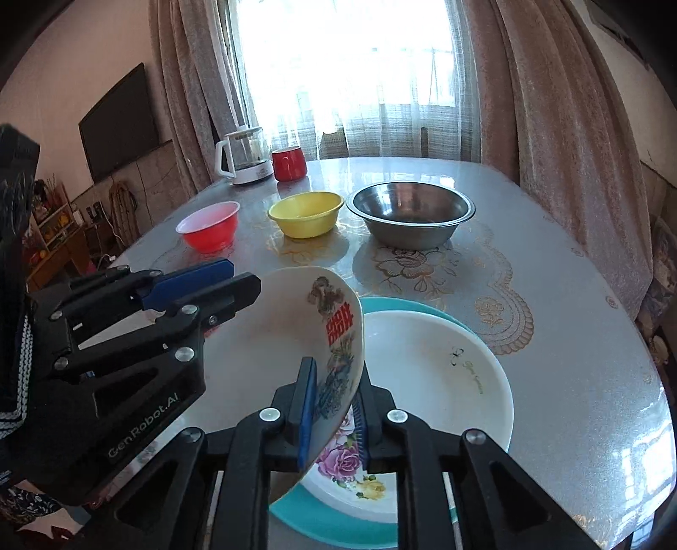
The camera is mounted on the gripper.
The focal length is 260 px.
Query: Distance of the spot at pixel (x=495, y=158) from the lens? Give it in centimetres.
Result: 72.5 centimetres
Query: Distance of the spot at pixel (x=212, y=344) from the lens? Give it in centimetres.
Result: 16.1 centimetres
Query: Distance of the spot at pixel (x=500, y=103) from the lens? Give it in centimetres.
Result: 57.8 centimetres
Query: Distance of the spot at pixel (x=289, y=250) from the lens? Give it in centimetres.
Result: 35.4 centimetres
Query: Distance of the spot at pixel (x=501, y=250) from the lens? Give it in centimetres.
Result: 29.9 centimetres
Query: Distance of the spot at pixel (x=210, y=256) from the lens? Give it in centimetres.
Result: 37.7 centimetres
